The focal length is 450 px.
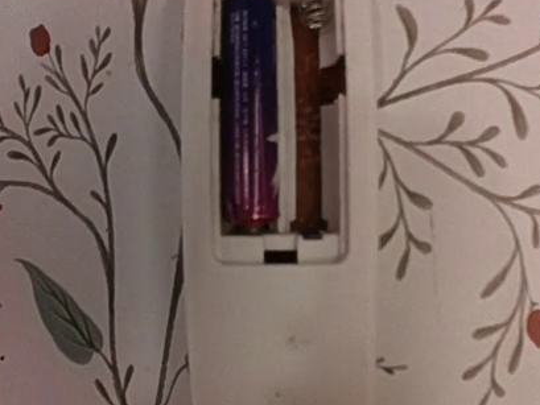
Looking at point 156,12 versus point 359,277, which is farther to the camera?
point 156,12

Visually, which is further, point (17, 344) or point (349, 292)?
point (17, 344)

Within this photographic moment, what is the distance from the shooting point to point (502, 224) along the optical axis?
94 millimetres

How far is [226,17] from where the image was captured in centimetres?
7.8

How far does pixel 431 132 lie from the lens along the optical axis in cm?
9.6

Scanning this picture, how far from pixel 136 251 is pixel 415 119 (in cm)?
7.1

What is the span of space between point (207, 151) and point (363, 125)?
28 millimetres

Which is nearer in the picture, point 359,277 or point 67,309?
point 359,277

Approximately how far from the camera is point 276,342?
0.255 ft

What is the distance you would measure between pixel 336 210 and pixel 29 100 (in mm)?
84

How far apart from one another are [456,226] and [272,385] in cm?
5.3

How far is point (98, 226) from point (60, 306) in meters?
0.024

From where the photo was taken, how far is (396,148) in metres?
0.096

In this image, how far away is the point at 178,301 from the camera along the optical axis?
10.1cm

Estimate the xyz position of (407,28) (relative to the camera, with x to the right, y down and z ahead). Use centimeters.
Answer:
(3.2, -4.1, 9.6)

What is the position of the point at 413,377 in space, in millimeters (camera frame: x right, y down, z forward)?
(34, 41, 96)

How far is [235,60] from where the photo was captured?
7.8 centimetres

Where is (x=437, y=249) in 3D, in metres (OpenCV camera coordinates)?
(0.037, 0.011, 0.096)

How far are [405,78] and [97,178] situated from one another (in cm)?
7.6

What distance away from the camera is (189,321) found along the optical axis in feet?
0.257

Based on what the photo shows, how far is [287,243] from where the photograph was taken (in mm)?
80
